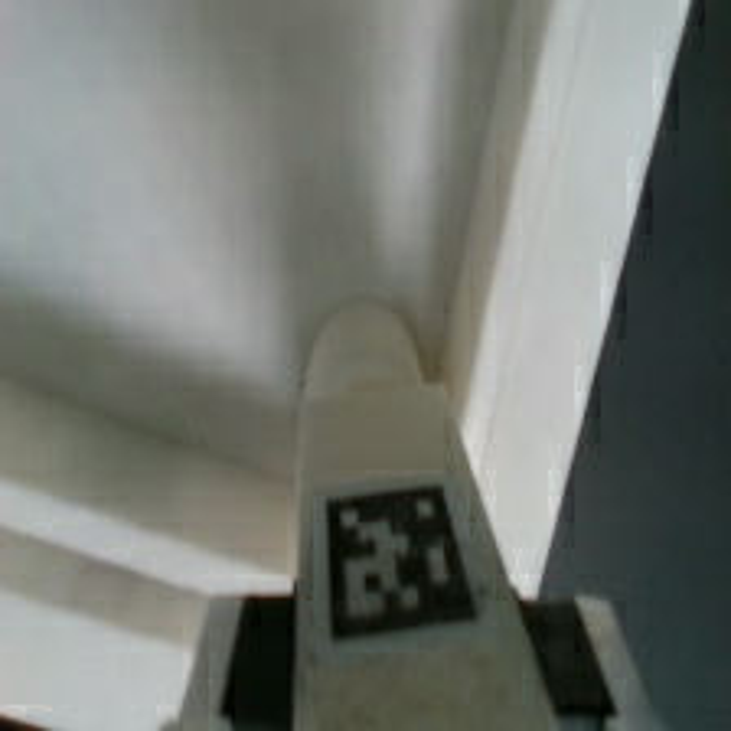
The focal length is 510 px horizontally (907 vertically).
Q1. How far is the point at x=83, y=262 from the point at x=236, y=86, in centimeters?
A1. Roughly 4.5 cm

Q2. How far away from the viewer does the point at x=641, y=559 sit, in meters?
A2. Roughly 0.163 m

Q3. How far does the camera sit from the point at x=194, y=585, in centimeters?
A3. Roughly 11.7 cm

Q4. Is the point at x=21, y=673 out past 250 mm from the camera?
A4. Nope

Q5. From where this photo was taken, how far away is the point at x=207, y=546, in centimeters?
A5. Roughly 11.6 cm

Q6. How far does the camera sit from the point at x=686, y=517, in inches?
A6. Roughly 6.4 in

